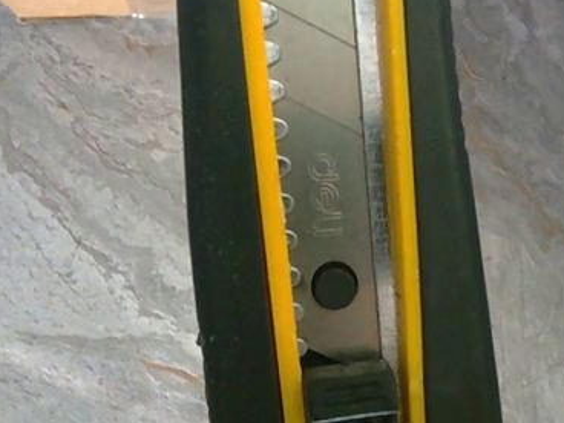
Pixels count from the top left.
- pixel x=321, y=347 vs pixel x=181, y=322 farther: pixel x=181, y=322
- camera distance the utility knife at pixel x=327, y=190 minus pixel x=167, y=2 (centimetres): -13.1
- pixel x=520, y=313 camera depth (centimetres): 25.1
